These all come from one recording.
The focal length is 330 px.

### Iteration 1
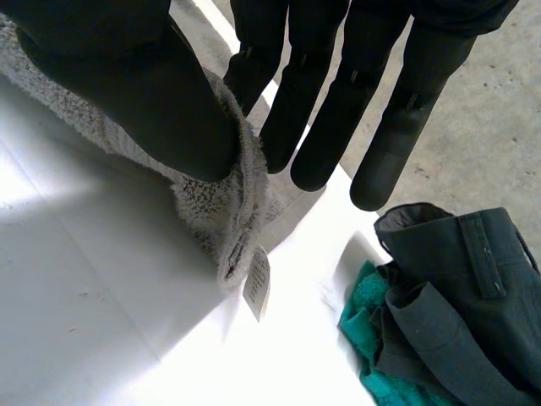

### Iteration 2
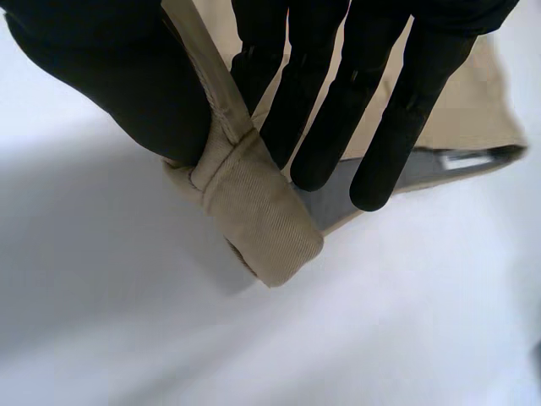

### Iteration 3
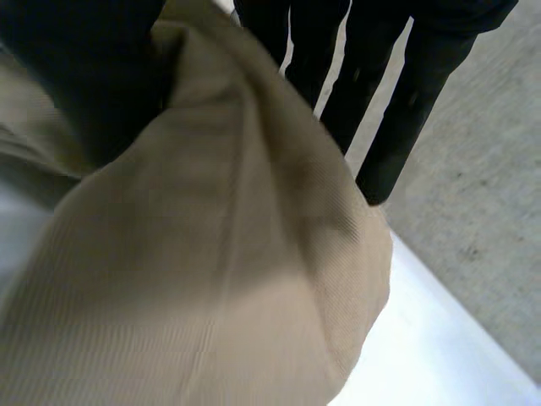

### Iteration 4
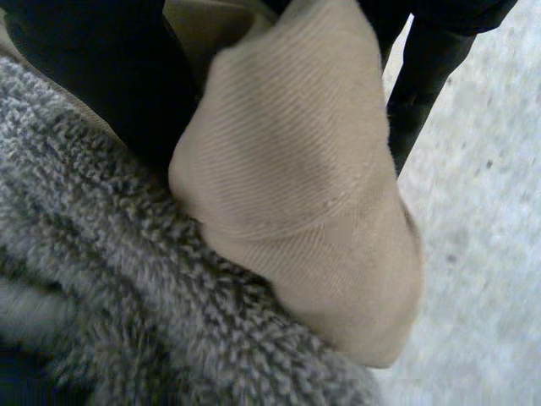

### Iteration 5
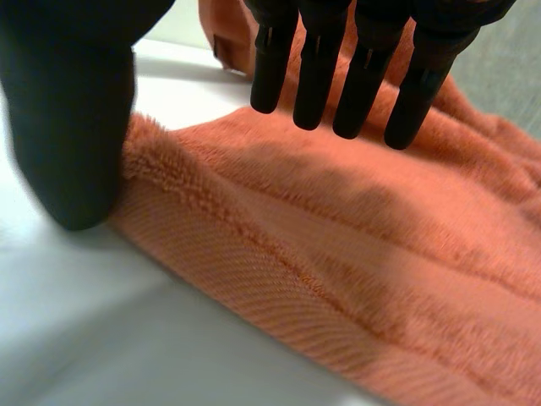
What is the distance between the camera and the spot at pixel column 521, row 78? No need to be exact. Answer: Roughly 52 centimetres
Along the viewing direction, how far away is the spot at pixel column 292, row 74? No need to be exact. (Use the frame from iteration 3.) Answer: Roughly 13 centimetres
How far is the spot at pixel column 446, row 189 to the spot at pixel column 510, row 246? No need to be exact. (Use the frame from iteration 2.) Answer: Roughly 10 centimetres
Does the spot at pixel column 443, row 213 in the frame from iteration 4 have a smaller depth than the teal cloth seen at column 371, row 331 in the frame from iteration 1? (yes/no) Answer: No
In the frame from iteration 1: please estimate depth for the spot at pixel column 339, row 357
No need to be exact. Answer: Roughly 25 centimetres
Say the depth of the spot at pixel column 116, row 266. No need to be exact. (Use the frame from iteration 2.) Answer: Roughly 15 centimetres
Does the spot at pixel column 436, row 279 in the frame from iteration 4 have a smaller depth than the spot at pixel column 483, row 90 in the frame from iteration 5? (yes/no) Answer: Yes
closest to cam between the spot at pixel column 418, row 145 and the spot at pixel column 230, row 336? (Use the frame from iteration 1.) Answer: The spot at pixel column 230, row 336
